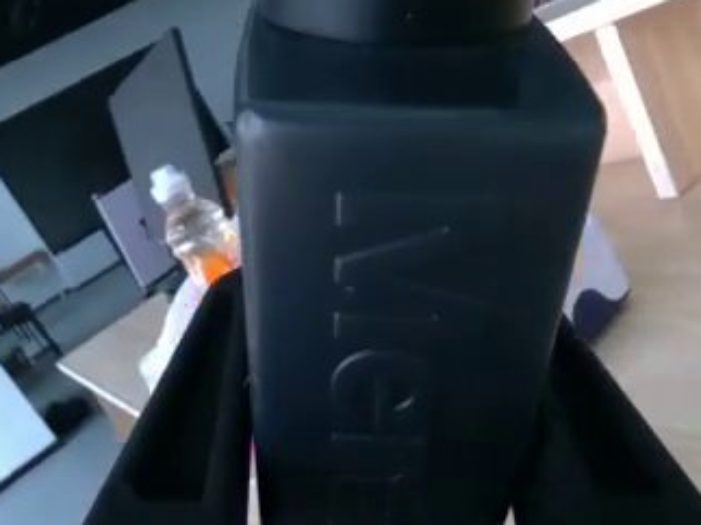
Kindly provide the distance between the pump bottle seen at 402,356 and pixel 691,94. Answer in centimetres. Answer: I get 65.1 cm.
What distance is the pump bottle seen at 402,356 from the camera at? Answer in centimetres. Answer: Its depth is about 7.9 cm.
What is the distance between the camera and pixel 450,218? Answer in centimetres. Answer: I'd estimate 6.9 cm.
Please tell me the depth of pixel 172,139 as seen from the camera. Answer in centimetres. Answer: Around 117.7 cm.
How far is pixel 593,155 from me, looking through this camera? Answer in centimetres. Answer: About 6.7 cm from the camera.
Tell me the distance from the viewpoint to pixel 691,94. Answer in centimetres. Answer: Around 64.0 cm.
